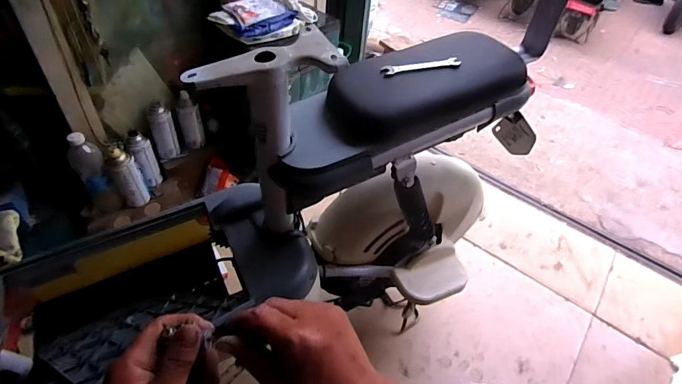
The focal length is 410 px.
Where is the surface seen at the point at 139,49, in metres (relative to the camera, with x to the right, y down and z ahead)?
(-0.479, -0.340, 0.969)

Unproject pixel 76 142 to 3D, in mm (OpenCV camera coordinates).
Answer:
(-584, -108, 899)

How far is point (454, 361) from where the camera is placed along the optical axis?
3.160 ft

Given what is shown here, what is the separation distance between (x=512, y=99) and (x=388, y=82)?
0.203 m

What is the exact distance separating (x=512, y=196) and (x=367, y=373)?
112.2 centimetres

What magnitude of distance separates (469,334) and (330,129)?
2.309ft

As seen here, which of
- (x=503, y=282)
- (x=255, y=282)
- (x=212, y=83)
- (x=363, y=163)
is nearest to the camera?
(x=212, y=83)

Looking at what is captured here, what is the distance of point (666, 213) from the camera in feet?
4.847

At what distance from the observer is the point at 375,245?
789 mm

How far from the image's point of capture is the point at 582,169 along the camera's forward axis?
1.605 m

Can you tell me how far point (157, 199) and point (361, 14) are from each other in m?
0.906

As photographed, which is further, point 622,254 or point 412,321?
point 622,254

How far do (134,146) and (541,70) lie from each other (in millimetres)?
2230

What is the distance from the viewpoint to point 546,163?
1.632 metres

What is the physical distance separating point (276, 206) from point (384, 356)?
0.528 metres

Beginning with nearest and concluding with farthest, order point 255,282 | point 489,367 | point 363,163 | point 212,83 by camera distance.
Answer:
point 212,83 → point 363,163 → point 255,282 → point 489,367

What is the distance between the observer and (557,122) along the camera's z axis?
1952 millimetres

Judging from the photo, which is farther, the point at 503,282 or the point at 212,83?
the point at 503,282

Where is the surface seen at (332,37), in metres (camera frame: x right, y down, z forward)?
(-0.024, -0.420, 1.110)

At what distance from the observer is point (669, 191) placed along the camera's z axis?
162.1 centimetres

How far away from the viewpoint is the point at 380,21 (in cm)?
254.1

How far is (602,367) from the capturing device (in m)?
0.975

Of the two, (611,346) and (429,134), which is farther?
(611,346)
